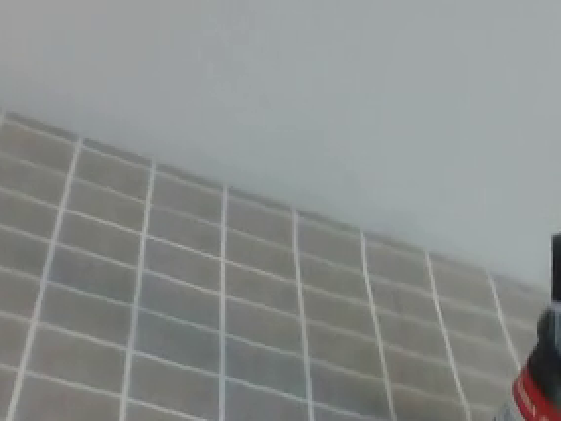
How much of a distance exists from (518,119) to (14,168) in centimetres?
31.0

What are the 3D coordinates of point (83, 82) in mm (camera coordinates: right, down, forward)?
(-118, -77, 738)

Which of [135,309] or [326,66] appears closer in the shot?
[135,309]

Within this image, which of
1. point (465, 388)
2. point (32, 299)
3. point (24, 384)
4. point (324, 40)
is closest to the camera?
point (24, 384)

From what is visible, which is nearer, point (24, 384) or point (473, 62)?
point (24, 384)

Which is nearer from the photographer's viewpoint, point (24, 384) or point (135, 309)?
point (24, 384)

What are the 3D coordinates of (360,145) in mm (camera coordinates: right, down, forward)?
(51, -41, 765)

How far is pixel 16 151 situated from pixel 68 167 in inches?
1.18

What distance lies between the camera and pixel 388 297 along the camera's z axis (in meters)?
0.711

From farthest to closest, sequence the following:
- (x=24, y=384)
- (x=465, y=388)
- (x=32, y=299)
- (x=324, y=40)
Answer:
(x=324, y=40) → (x=465, y=388) → (x=32, y=299) → (x=24, y=384)

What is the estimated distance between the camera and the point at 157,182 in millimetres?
730

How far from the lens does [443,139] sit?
30.12 inches

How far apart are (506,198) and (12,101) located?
319 mm

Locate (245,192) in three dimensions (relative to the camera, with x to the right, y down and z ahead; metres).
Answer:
(-0.022, -0.011, 0.762)

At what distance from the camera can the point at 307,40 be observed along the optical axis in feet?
2.387

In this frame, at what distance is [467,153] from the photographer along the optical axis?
2.533 ft

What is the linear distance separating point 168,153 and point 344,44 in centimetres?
12.9

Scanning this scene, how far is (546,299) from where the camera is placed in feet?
2.566

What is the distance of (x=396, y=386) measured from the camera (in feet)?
2.070

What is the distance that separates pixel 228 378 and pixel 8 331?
107mm

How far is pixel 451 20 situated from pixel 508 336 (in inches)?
7.57

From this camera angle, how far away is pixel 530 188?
787 mm

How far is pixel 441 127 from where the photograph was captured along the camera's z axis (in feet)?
2.496
